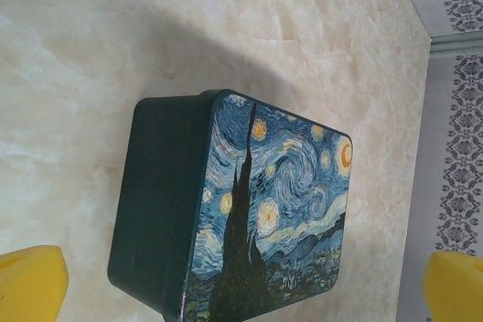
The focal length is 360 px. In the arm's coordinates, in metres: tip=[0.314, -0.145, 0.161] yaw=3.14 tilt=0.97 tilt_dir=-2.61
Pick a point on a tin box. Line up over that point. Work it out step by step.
Tin box: pixel (240, 215)
Where the gripper would land: (24, 196)
Offset right in the picture ≈ 0.083 m
Offset up in the picture ≈ -0.012 m
Picture right, in the arm's axes = (cos(yaw), sin(yaw)) = (cos(3.14), sin(3.14)) = (-1.000, 0.002)
Picture up, in the arm's axes = (-sin(yaw), cos(yaw)) = (-0.002, -1.000)
Move = offset right × picture right + offset up × picture up = 0.083 × (-1.000, 0.002) + (-0.012) × (-0.002, -1.000) = (-0.083, 0.012) m
Goal = tip + move = (0.314, -0.145) + (-0.083, 0.012) = (0.231, -0.133) m
Length of the move = √((-0.083)² + 0.012²) = 0.084 m
Already lined up (within 0.02 m)? 0.084 ≥ 0.02, so no
